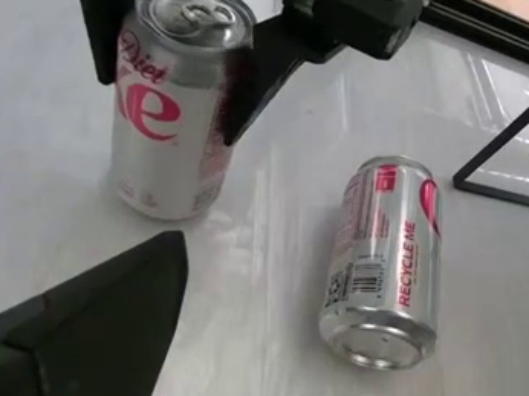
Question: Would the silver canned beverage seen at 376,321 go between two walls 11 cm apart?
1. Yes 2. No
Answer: 1

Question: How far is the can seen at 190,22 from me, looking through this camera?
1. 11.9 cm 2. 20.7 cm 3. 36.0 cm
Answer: 2

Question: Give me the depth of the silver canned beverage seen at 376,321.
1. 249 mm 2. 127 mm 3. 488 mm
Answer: 1

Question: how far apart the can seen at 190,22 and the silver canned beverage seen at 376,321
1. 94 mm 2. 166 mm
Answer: 2

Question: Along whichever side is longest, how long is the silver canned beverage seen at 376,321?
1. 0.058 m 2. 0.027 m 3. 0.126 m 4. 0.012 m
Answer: 3

